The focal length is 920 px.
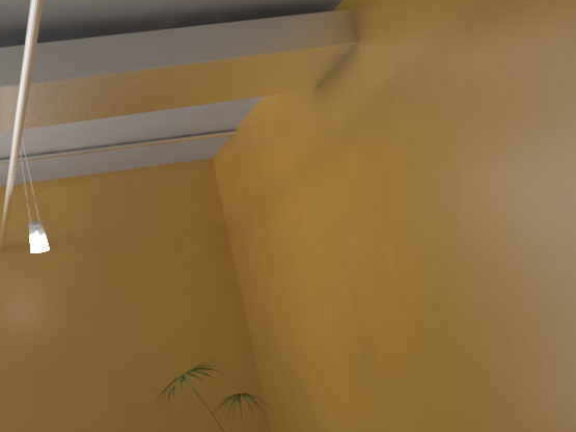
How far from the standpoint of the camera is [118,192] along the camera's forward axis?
10943 mm

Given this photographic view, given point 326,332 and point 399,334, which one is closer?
point 399,334

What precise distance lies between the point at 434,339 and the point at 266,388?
4.25 m

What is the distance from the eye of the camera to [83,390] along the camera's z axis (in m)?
10.3

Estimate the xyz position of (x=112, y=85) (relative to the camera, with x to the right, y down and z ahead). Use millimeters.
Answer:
(-1317, -977, 6873)

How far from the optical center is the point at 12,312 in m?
10.2

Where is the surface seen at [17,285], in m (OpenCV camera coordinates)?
(-3.08, 0.78, 10.30)

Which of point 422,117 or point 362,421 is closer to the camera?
point 422,117

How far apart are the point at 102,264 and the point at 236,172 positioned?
6.23 ft

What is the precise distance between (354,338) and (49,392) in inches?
152

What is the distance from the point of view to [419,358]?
716 centimetres

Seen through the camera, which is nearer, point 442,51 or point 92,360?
point 442,51

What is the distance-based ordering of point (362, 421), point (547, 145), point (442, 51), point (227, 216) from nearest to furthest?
point (547, 145) < point (442, 51) < point (362, 421) < point (227, 216)

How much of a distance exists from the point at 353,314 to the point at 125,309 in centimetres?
349

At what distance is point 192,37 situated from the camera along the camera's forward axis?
22.6ft

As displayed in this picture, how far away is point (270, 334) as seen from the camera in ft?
34.0

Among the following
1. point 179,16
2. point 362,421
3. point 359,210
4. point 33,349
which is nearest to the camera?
point 179,16

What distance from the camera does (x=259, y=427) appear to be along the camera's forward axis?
10.8 m

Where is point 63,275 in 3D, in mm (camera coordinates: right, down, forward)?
(-2589, 689, 10500)

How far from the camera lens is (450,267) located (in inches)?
258

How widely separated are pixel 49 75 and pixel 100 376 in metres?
4.83

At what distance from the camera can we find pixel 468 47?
19.6 feet

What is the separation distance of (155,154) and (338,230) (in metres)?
3.28
